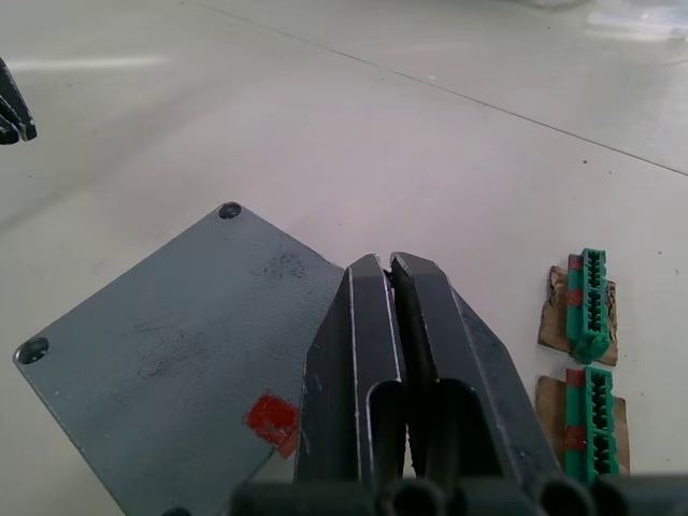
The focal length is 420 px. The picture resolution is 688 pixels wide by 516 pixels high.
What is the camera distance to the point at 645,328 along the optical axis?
0.503 ft

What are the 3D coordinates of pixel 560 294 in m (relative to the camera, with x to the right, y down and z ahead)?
(0.086, 0.015, 0.165)

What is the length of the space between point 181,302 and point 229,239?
0.02 meters

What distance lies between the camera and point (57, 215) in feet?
0.71

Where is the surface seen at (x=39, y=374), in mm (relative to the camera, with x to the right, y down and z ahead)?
(-75, 29, 102)

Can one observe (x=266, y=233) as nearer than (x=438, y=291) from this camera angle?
No

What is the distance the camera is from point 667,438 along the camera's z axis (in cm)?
12.8

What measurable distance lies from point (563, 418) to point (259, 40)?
344mm

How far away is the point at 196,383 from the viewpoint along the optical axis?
0.329 feet

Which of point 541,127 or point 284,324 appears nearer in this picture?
point 284,324

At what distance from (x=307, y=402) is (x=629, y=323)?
145mm

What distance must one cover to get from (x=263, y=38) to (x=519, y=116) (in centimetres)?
22.0

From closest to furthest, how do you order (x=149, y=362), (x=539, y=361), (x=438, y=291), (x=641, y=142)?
(x=438, y=291) < (x=149, y=362) < (x=539, y=361) < (x=641, y=142)

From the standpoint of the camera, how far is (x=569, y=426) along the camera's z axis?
129 mm

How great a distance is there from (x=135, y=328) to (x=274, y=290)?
3.7cm

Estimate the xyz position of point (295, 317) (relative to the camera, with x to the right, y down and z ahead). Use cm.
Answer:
(-1.3, 1.6, 11.0)

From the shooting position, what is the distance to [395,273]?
0.313ft

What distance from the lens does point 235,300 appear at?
114 millimetres

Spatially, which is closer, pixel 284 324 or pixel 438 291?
pixel 438 291

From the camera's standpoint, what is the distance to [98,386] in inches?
3.90

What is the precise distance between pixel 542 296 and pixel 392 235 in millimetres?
67

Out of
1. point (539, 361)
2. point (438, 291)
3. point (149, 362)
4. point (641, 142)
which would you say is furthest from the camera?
point (641, 142)

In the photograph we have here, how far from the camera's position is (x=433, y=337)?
0.214 feet
